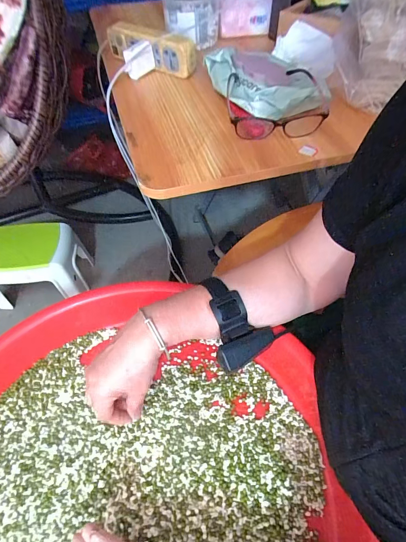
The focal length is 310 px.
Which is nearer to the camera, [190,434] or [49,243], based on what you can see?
[190,434]

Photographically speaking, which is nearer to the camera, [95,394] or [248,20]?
[95,394]

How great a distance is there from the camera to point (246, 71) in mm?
538

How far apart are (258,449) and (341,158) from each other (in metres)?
0.409

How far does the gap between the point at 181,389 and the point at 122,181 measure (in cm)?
129.6

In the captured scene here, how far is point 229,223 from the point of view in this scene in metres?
1.382

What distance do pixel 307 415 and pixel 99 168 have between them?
1445 millimetres

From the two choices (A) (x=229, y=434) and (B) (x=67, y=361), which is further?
(B) (x=67, y=361)

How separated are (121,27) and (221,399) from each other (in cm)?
69.4

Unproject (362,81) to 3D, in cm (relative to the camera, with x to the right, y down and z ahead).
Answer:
(24.6, -28.9, 51.7)

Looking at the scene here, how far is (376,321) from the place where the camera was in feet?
0.732

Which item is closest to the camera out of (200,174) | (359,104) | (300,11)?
(200,174)

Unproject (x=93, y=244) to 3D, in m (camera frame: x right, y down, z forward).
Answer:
(-0.439, -0.101, 1.263)

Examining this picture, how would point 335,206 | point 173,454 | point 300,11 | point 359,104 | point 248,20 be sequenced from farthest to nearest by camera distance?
point 248,20 → point 300,11 → point 359,104 → point 173,454 → point 335,206

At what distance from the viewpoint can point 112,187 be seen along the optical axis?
1.512 metres

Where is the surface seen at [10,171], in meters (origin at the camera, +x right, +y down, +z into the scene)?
(-0.376, -0.190, 0.630)

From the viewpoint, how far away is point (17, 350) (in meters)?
0.442

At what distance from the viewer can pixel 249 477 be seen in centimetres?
32.8

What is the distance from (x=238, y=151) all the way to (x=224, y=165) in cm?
4.5

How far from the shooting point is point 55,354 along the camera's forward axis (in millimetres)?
469

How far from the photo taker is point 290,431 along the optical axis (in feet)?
1.202

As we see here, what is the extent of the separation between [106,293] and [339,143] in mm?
402

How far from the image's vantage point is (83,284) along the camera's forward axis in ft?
3.528
